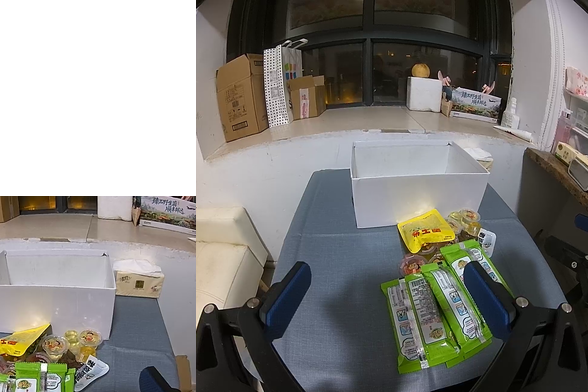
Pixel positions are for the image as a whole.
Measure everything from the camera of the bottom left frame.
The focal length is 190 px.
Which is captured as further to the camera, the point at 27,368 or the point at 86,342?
the point at 86,342

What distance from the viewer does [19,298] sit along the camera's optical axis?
1.078 ft

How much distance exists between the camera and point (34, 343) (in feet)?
1.040

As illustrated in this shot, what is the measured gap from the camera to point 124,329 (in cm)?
42.3

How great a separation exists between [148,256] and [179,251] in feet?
0.344

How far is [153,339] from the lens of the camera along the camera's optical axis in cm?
40.2

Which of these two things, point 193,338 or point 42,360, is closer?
point 42,360

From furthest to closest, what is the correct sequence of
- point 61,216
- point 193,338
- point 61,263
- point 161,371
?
point 61,216 → point 193,338 → point 61,263 → point 161,371

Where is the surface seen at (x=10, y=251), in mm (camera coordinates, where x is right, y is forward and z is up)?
(-235, 488, 122)

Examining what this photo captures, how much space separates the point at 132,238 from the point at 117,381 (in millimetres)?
450

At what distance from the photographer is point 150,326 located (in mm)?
438

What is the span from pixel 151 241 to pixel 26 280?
407mm

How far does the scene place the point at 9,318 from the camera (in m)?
0.353

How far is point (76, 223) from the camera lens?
75.8 cm

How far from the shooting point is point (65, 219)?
2.750ft

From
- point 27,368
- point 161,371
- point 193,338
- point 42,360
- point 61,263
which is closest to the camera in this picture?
point 27,368

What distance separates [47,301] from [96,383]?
16.6 centimetres

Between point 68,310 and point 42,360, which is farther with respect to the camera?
point 68,310

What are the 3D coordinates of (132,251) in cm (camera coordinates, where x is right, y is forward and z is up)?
(10.7, 56.9, 12.7)

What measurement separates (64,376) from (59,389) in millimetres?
25

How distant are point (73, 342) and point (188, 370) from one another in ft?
2.125

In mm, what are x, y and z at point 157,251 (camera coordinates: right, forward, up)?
(185, 565, 130)

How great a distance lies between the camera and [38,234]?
0.591m
